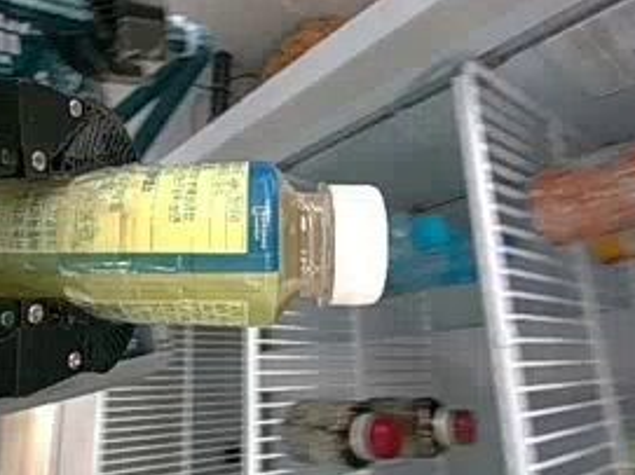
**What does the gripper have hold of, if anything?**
It is holding a bottle with a white cap and a yellow and blue label.

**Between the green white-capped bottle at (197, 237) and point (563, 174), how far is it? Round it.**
Approximately 0.36 m

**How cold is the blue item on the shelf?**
Can't tell from the photo.

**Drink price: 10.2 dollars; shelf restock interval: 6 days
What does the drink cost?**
The drink costs 10.2 dollars.

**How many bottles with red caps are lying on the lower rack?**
There are two bottles with red caps.

